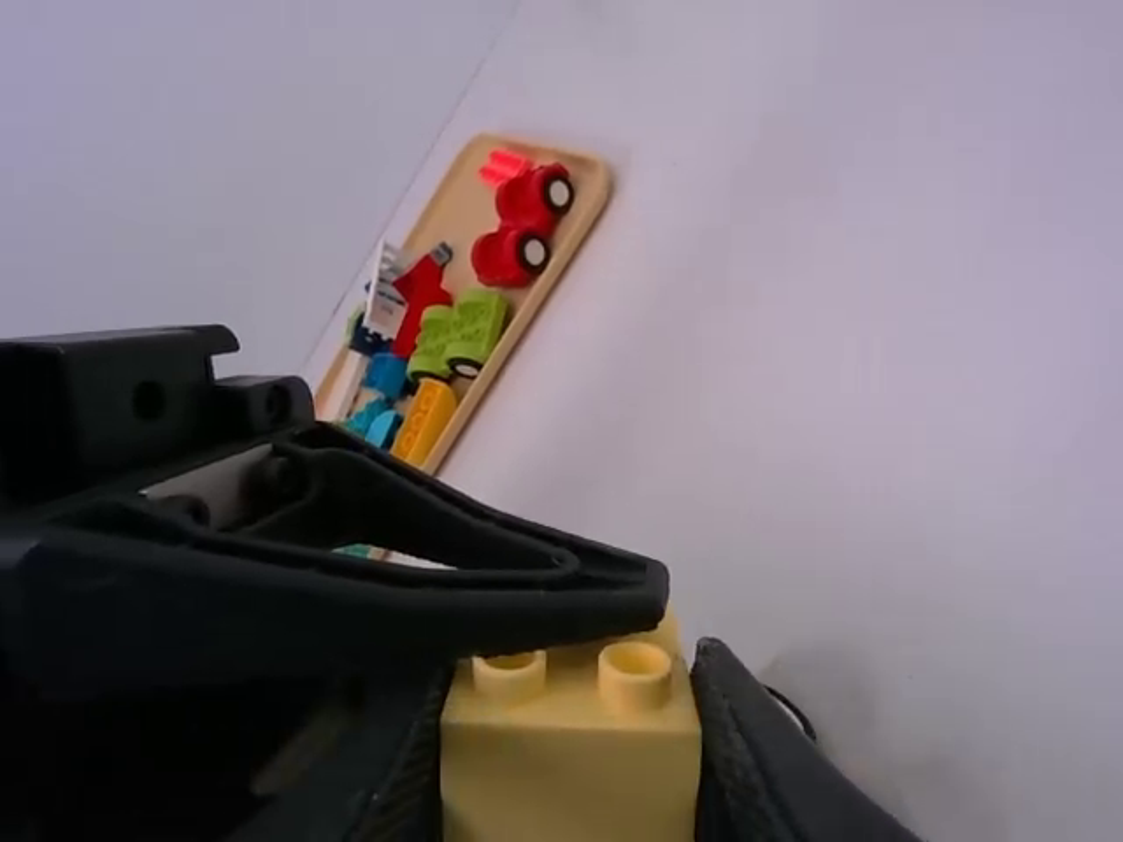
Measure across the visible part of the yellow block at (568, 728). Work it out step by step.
True size ≈ 3.0 cm
Endpoints: (443, 728), (699, 728)
Size in pixels = 699 − 443 = 256 px
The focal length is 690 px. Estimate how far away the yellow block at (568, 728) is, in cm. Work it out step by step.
Depth = focal length × true size / size in pixels = 690 × 3.0 / 256 = 8.1 cm
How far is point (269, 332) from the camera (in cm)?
76.5
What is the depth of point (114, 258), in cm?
66.6
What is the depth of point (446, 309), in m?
0.515
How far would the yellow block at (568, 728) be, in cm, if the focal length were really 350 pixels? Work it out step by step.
Depth = focal length × true size / size in pixels = 350 × 3.0 / 256 = 4.1 cm
